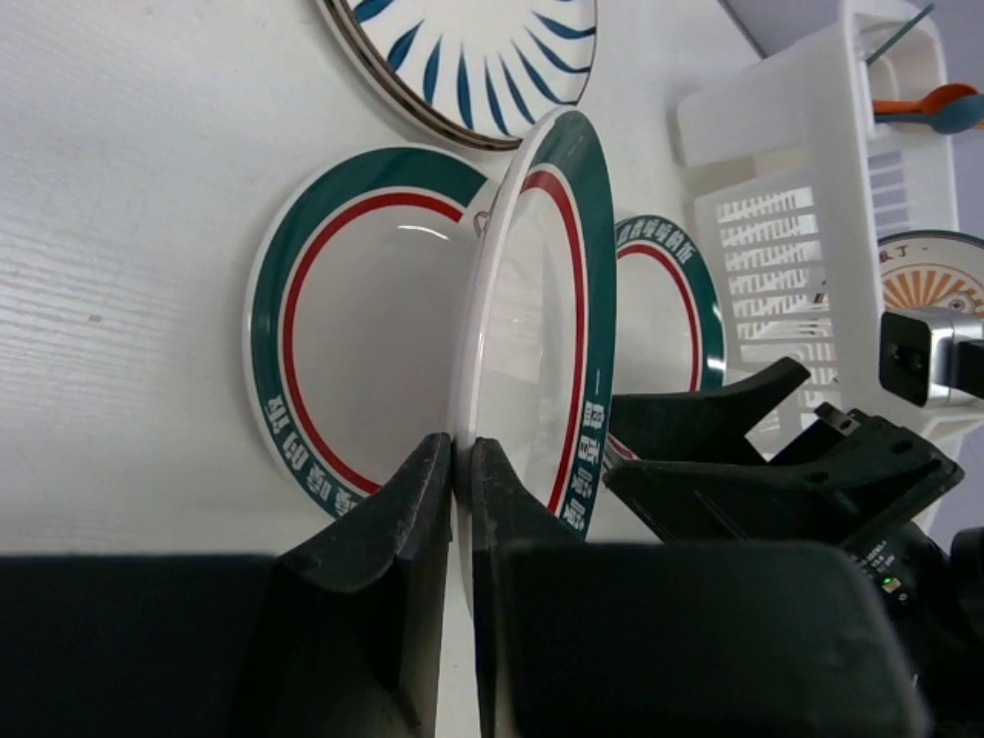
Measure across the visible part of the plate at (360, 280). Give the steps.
Actual span: about 16.5 cm
Edges: (320, 505), (387, 149)
Apparent span = sqrt((387 - 320)^2 + (505 - 149)^2) = 362 px
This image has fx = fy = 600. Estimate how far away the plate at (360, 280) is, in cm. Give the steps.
Depth = focal length * actual span / apparent span = 600 * 16.5 / 362 = 27.3 cm
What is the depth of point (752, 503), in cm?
23.5
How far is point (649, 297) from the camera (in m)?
0.457
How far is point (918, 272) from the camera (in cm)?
62.5
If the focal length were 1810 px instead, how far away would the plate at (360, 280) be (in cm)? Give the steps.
Depth = focal length * actual span / apparent span = 1810 * 16.5 / 362 = 82.5 cm
